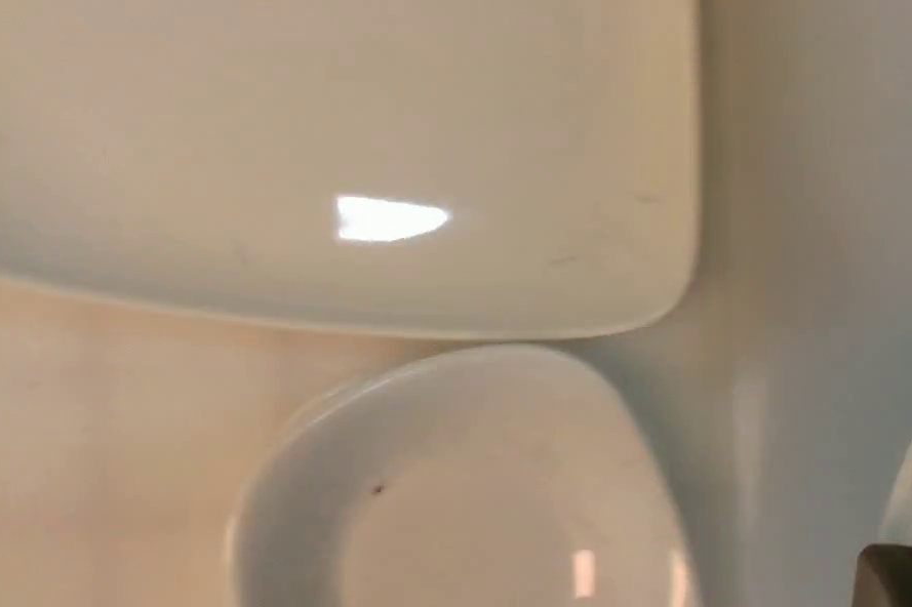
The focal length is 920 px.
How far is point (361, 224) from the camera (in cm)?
26.5
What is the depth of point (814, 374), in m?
0.288
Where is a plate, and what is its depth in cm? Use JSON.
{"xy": [468, 588], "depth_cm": 25.5}
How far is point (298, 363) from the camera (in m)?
0.262
